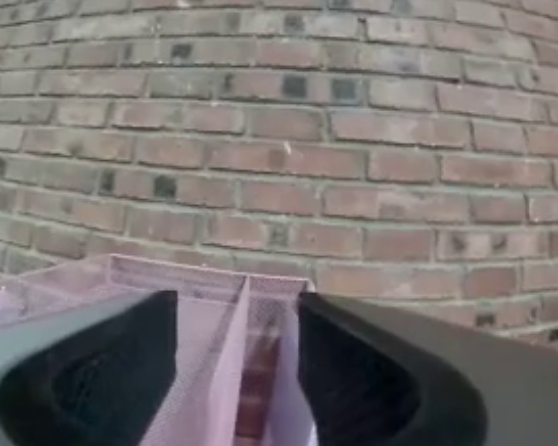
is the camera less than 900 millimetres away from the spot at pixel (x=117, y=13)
yes
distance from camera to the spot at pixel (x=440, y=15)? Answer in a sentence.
From where the picture was taken, the spot at pixel (x=440, y=15) is about 463 millimetres away.
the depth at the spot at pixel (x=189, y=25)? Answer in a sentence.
The spot at pixel (x=189, y=25) sits 449 millimetres from the camera.
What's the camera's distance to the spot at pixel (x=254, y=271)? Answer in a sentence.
The camera is separated from the spot at pixel (x=254, y=271) by 479 millimetres.
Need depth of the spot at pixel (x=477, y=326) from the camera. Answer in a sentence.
The spot at pixel (x=477, y=326) lies at roughly 499 millimetres from the camera.
